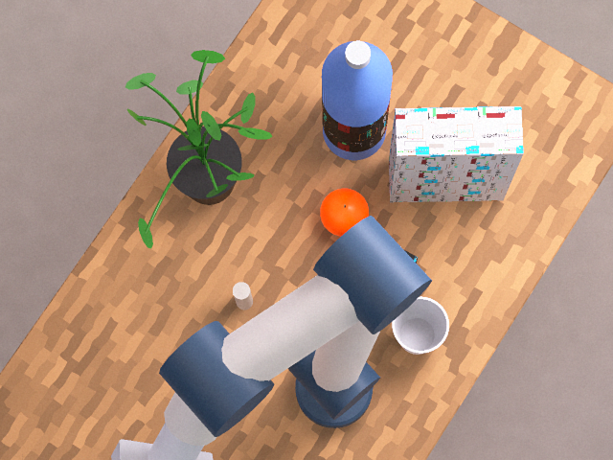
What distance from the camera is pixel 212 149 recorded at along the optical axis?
2036 mm

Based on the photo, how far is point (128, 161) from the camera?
305.8cm

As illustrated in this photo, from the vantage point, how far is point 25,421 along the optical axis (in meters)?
2.046

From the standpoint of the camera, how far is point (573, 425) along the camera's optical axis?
9.592ft

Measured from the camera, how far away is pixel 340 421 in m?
2.005

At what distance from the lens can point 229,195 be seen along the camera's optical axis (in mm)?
2111

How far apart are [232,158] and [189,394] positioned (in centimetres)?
59.8

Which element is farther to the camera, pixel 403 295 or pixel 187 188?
pixel 187 188

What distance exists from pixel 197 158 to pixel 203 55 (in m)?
0.214

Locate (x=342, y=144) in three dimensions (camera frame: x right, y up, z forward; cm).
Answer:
(4.8, 11.5, 205.9)

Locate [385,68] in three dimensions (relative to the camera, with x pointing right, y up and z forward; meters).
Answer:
(0.097, 0.198, 1.889)

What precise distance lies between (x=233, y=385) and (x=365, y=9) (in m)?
0.849

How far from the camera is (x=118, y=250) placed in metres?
2.098

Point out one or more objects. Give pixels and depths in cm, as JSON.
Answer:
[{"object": "cup", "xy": [421, 326], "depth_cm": 206.3}, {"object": "bottle", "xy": [355, 99], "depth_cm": 188.4}]

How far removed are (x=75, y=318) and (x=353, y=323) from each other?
700 mm

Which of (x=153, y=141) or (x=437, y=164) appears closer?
(x=437, y=164)

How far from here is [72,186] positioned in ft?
10.001

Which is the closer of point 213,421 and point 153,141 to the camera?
point 213,421
